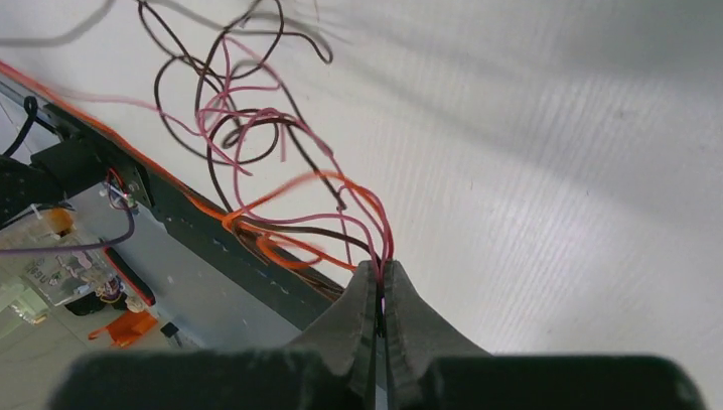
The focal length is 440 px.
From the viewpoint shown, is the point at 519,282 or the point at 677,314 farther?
the point at 519,282

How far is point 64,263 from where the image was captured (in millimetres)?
839

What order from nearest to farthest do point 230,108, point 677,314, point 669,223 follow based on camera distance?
point 669,223 → point 677,314 → point 230,108

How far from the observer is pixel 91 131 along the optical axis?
53.9cm

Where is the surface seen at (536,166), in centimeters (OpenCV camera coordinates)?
(8.6, -1.9, 21.1)

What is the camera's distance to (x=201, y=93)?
0.347 meters

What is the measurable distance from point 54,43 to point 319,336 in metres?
0.521

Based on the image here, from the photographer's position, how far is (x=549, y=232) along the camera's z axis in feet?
0.749

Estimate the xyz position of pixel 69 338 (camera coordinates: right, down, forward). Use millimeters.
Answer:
(-1791, 823, 2714)

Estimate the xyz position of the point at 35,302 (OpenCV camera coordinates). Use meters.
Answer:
(-0.594, 0.178, 0.810)

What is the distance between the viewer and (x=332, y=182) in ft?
1.027

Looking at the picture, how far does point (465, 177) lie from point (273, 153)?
0.159m

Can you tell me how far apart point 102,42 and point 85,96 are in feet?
0.402

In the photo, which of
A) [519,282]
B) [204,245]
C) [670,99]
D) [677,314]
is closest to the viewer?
[670,99]

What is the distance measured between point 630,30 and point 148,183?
51.5 cm

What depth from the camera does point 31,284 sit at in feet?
2.646

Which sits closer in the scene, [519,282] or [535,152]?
[535,152]

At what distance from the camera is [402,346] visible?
76 millimetres

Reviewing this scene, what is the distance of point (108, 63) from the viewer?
1.355 ft

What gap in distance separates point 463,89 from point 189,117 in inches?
10.21

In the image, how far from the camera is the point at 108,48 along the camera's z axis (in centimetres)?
39.6

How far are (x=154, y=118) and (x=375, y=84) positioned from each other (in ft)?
0.891

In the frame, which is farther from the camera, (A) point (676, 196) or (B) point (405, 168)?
(B) point (405, 168)
